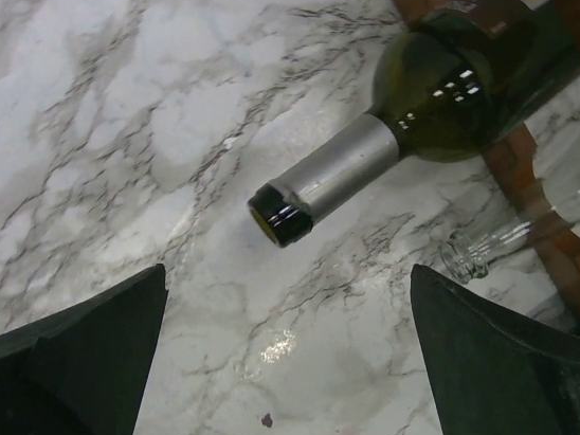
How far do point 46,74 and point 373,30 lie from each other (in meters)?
0.21

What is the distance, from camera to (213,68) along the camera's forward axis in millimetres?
267

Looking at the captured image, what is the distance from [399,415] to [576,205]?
0.586 feet

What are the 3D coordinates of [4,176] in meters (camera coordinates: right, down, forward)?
(-0.179, -0.026, 0.264)

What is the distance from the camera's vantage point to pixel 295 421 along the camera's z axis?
0.916 ft

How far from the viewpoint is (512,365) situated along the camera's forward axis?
0.08 meters

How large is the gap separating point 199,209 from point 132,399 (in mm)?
160

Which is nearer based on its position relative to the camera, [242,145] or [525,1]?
[525,1]

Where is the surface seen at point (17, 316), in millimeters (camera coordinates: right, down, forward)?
(-175, 64, 268)

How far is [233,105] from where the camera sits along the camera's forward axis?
269 millimetres

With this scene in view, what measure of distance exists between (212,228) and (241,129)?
66 mm

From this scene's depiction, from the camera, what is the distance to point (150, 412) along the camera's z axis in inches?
10.81

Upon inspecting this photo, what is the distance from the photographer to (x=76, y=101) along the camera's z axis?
0.26 m

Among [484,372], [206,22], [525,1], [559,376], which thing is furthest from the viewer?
[206,22]

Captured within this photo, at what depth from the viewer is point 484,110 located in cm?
18.3

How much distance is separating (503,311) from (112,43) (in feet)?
0.88

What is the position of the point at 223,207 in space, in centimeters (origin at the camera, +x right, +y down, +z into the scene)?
(-4.3, -0.6, 27.1)

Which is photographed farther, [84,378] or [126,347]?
[126,347]

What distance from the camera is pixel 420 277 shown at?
139mm

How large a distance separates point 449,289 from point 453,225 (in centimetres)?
17.8

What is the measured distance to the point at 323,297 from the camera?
0.908ft

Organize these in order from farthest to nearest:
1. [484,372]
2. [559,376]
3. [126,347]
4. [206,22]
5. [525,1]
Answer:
1. [206,22]
2. [525,1]
3. [126,347]
4. [484,372]
5. [559,376]
